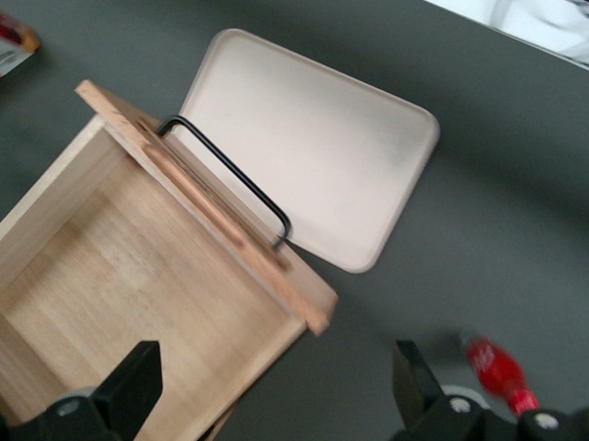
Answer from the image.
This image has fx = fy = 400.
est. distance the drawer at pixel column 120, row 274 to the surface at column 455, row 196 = 0.466 meters
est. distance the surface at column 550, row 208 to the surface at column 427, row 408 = 0.581 meters
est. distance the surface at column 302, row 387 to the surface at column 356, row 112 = 0.440 meters
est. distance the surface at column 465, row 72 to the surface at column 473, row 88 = 0.028 meters
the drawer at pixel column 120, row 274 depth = 0.406 meters
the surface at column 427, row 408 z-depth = 0.102 meters
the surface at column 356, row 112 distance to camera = 0.607 meters
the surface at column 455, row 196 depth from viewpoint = 0.587 meters
